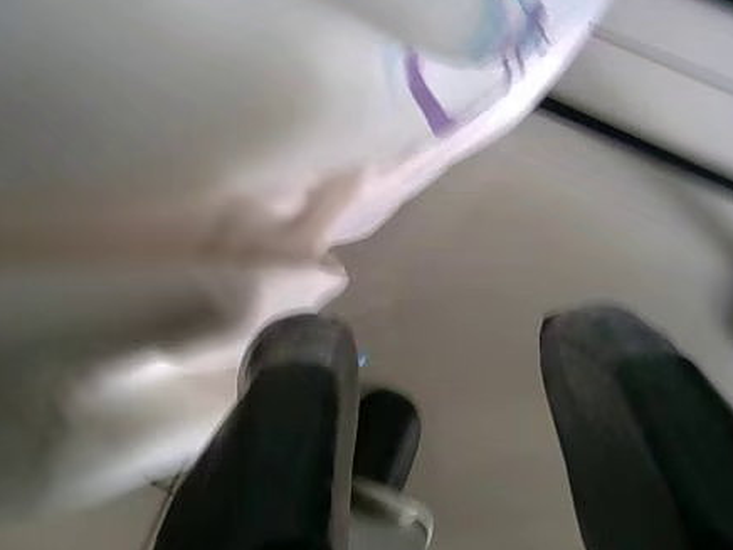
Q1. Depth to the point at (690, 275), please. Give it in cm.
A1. roughly 62.4 centimeters

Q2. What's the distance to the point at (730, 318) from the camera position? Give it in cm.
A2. roughly 62.2 centimeters

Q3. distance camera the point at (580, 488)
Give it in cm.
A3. roughly 8.7 centimeters

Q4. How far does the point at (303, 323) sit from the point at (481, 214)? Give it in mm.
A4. roughly 563 millimeters

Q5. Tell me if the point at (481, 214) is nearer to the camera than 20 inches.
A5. nope

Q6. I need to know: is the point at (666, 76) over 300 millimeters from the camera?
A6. yep

